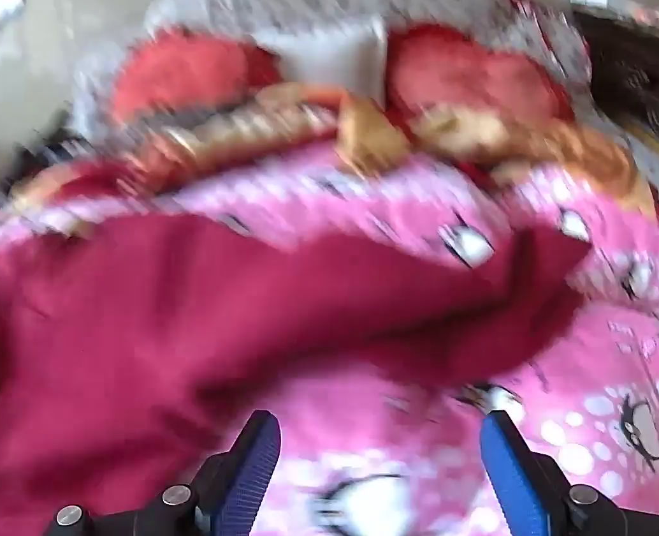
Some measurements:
**Question:** Estimate the camera's range to the spot at pixel <118, 305>. Tell me briefly.
**Answer:** The depth is 26.6 cm.

**Question:** Which one is more in the foreground, the spot at pixel <320, 441> or the spot at pixel <206, 104>? Tell me briefly.
**Answer:** The closer one is the spot at pixel <320, 441>.

**Question:** What's the depth of the spot at pixel <639, 87> in this frame? Tell me briefly.
**Answer:** 73.7 cm, roughly.

**Question:** What distance is the spot at pixel <657, 443> from the camera at? Tell me briefly.
**Answer:** Depth: 16.3 cm.

**Question:** Let me know the depth of the spot at pixel <315, 177>. Tell me briefly.
**Answer:** Looks like 36.9 cm.

**Question:** Report the depth value at the spot at pixel <59, 262>. Tell me briefly.
**Answer:** About 31.5 cm.

